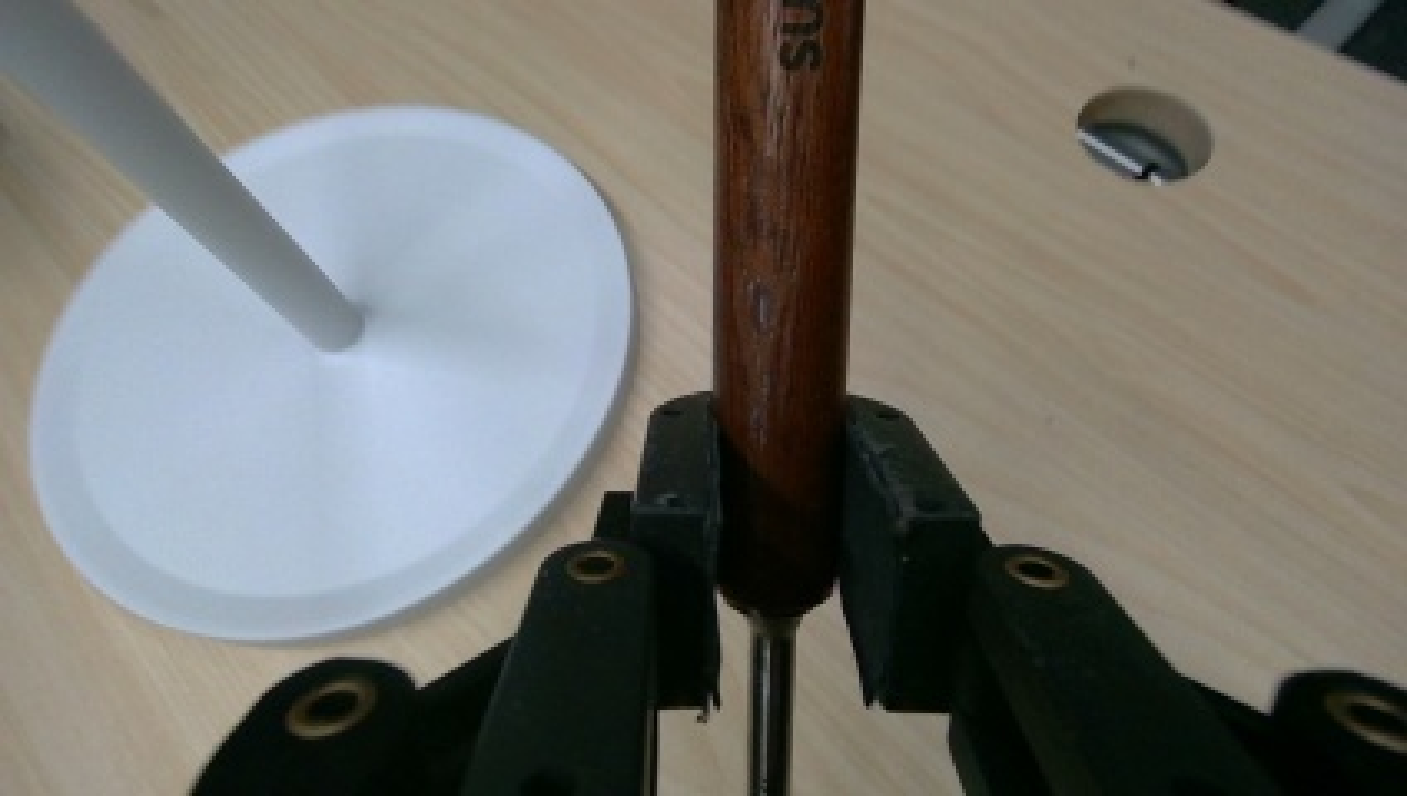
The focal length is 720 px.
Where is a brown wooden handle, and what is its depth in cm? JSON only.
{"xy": [788, 41], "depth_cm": 7.8}
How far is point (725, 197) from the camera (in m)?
0.085
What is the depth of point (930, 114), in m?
0.288
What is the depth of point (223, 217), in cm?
19.3
